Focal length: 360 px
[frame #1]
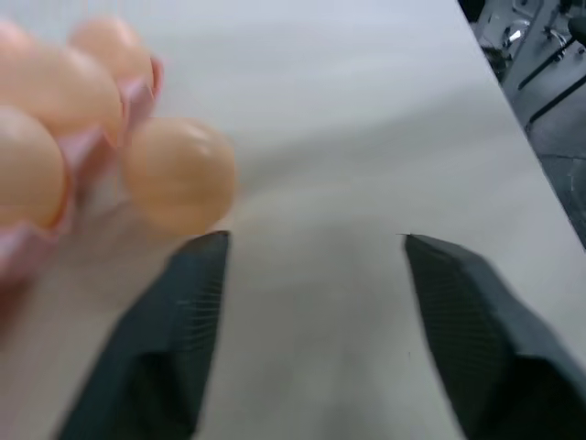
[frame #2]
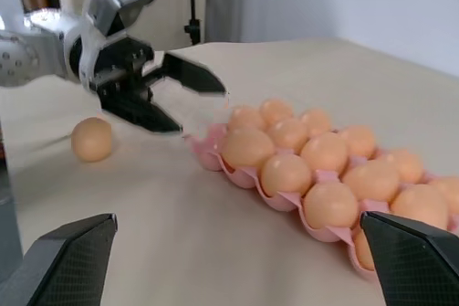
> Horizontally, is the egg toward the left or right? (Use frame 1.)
left
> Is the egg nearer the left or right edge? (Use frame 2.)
right
